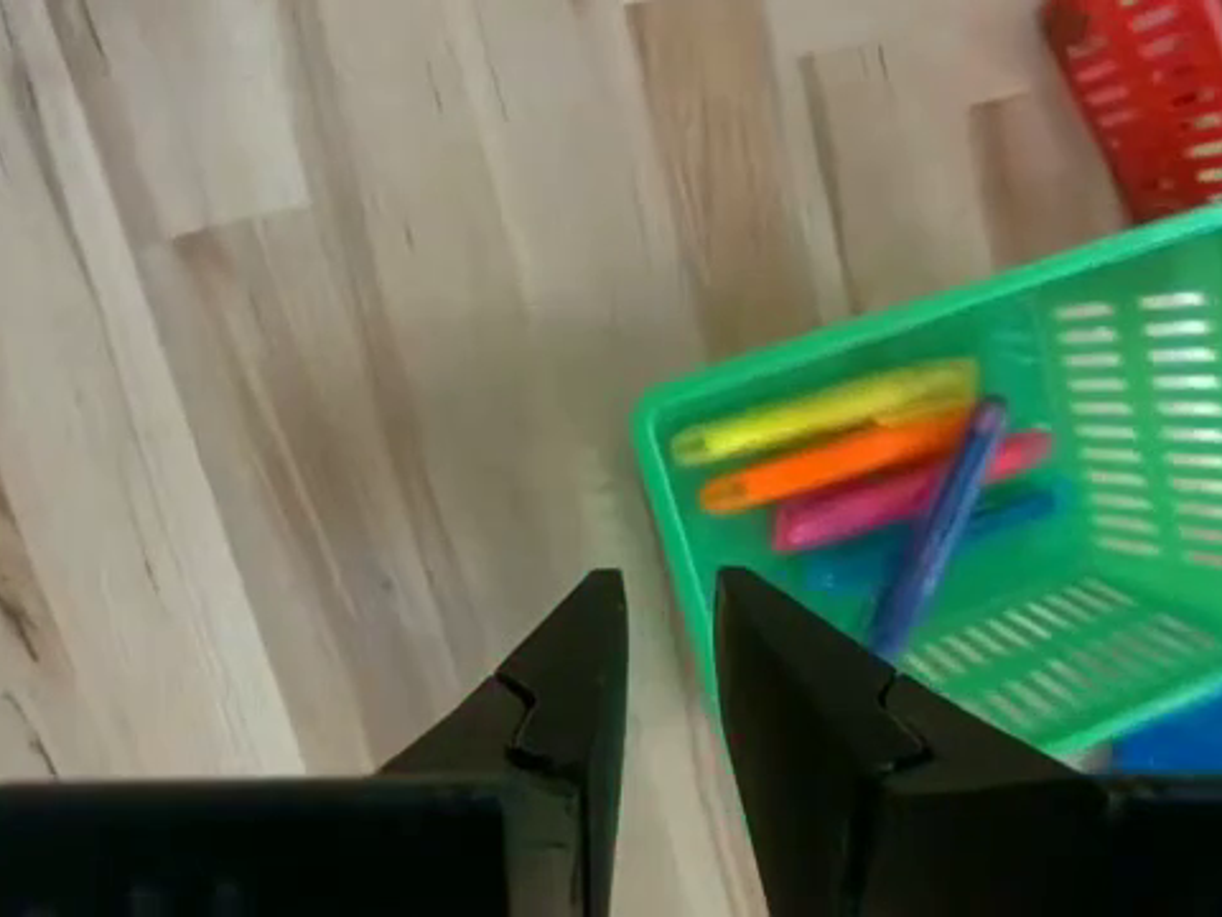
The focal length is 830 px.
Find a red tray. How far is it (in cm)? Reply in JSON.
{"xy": [1151, 62], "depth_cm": 20.3}
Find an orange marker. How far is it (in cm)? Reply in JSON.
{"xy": [879, 447], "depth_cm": 22.3}
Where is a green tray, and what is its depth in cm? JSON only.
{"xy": [1123, 607], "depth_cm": 23.4}
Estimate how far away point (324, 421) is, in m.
0.207
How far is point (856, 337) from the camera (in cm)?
17.0
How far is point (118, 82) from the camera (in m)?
0.189
